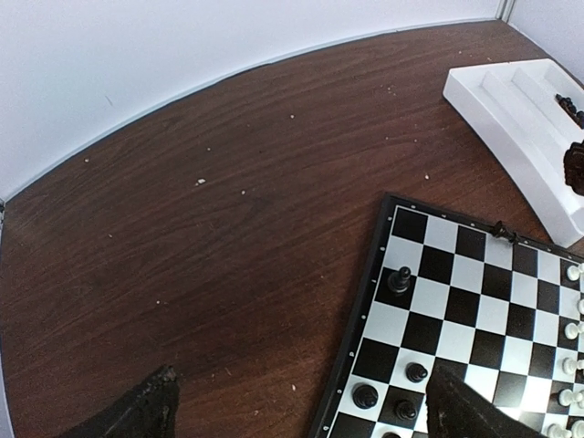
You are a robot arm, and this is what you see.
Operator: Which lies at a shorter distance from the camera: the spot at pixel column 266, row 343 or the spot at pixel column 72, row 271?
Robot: Should be the spot at pixel column 266, row 343.
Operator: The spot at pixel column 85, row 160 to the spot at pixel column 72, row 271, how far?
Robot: Straight line: 18.1 centimetres.
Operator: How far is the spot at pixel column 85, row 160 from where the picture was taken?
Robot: The spot at pixel column 85, row 160 sits about 37.8 centimetres away.
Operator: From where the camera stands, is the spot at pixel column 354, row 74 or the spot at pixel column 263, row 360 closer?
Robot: The spot at pixel column 263, row 360, by the look of it.
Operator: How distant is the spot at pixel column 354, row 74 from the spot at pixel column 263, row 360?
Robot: Looks like 38.8 centimetres.
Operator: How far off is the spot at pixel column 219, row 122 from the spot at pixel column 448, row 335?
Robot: 35.6 centimetres
